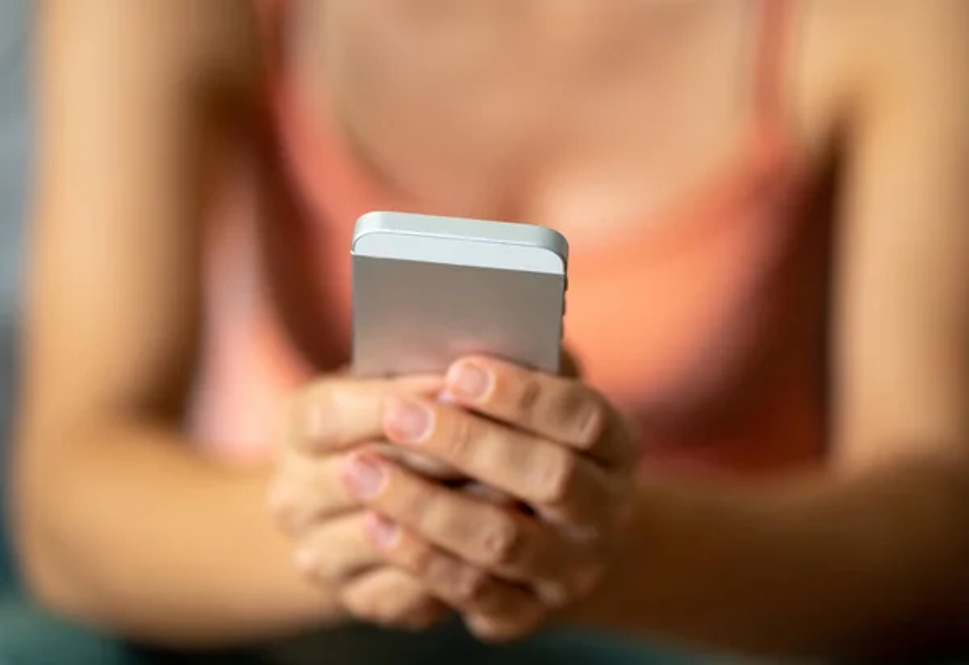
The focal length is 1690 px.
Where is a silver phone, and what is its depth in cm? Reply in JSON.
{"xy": [454, 292], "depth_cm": 46.6}
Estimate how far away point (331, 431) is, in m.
0.529
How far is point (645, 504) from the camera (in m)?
0.634
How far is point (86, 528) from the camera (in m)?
0.687
